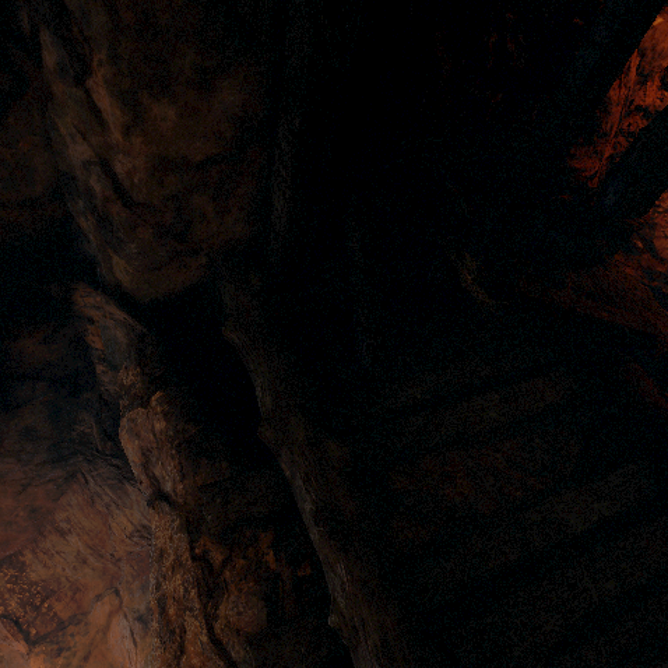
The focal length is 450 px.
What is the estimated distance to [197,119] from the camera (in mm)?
2277

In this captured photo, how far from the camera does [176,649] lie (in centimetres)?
252

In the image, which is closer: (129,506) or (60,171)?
(60,171)

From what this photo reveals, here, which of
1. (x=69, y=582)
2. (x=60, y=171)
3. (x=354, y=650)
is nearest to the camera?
(x=354, y=650)

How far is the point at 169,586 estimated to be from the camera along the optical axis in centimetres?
266

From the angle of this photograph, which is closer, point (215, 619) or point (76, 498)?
point (215, 619)

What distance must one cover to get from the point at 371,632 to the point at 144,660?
19.1 ft

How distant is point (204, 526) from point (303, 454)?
86cm

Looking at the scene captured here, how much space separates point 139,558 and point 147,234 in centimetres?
590

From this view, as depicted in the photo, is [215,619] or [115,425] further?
[115,425]

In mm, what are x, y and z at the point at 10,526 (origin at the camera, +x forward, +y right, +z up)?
(5938, -4445, -2611)

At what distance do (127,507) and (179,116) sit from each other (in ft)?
17.3

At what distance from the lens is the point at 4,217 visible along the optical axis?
2.79m

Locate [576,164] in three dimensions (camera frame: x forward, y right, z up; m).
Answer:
(3.49, 1.83, 1.31)

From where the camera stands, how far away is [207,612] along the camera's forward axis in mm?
2354

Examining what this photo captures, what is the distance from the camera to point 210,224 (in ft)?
8.93

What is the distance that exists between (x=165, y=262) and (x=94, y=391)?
244cm

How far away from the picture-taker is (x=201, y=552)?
2503 mm

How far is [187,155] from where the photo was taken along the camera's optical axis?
2418 millimetres

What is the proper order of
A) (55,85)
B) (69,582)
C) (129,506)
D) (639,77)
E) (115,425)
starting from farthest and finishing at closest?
(69,582), (129,506), (115,425), (639,77), (55,85)

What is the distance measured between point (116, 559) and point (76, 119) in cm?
641

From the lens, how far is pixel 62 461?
5.40 m

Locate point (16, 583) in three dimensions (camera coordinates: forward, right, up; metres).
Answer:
(6.59, -4.81, -3.73)
